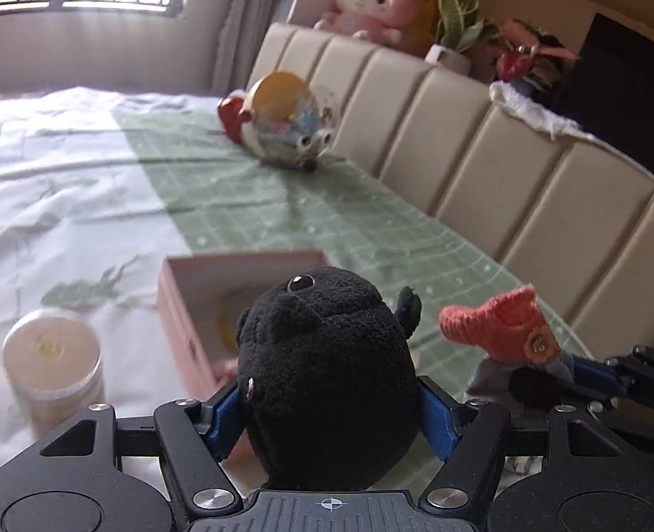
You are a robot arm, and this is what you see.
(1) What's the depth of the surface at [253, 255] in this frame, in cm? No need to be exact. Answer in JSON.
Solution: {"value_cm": 43}
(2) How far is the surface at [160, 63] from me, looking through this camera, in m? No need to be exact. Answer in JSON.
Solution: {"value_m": 1.79}
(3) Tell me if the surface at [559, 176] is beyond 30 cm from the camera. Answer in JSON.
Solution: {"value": true}
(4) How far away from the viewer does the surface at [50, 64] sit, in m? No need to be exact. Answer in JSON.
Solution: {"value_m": 1.40}
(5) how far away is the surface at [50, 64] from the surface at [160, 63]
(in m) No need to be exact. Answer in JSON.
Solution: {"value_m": 0.61}
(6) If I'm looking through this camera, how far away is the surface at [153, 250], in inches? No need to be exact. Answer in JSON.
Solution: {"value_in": 19}
